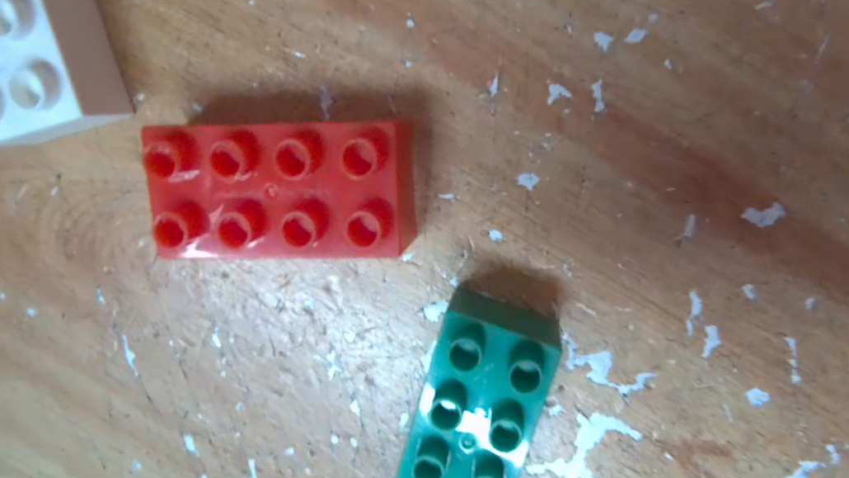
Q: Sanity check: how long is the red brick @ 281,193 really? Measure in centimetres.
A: 6.5 cm
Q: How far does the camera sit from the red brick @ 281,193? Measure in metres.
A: 0.137 m
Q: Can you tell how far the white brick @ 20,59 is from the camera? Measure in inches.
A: 5.3 in
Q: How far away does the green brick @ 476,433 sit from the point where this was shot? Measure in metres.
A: 0.146 m
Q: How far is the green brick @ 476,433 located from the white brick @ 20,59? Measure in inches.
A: 5.6 in
